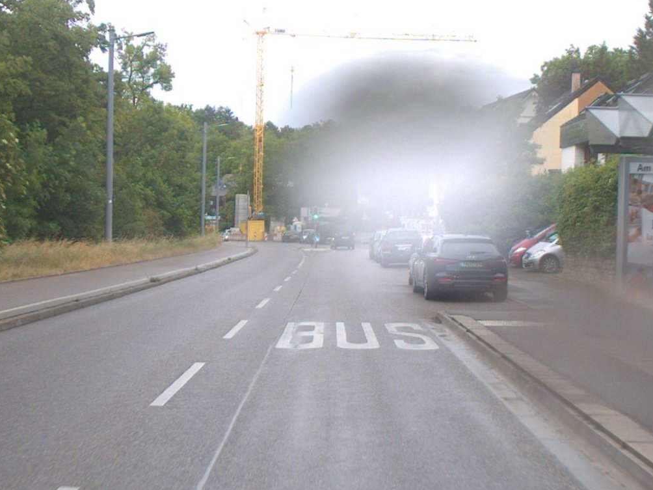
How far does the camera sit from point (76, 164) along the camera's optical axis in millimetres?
41417

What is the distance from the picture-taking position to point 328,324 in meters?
17.7

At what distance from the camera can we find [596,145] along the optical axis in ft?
45.1

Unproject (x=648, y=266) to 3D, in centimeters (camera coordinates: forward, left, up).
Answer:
(1379, -419, -26)

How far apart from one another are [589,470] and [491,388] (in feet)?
12.0

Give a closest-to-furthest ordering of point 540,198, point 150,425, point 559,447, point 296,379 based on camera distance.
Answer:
point 559,447
point 150,425
point 296,379
point 540,198

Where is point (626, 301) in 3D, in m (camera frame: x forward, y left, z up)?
(13.75, -3.88, -0.69)

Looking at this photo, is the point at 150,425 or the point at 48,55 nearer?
the point at 150,425

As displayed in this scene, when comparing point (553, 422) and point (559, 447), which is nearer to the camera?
point (559, 447)

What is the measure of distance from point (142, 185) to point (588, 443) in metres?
53.5

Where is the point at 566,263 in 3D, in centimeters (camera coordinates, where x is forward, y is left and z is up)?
(3231, -734, -54)

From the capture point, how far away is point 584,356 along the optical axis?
11.6m

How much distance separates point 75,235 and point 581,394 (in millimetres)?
35040

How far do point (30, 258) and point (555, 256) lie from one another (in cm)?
1759

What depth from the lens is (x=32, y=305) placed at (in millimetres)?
19087

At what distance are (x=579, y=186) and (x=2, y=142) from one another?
16.2 meters

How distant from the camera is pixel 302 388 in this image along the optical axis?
1029 centimetres

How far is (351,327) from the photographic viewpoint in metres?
17.1

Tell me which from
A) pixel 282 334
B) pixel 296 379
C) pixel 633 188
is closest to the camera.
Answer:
pixel 296 379

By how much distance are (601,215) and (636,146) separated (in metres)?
15.4

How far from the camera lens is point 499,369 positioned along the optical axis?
39.0ft

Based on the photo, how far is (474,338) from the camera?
14.3m

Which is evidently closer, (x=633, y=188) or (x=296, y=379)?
(x=296, y=379)
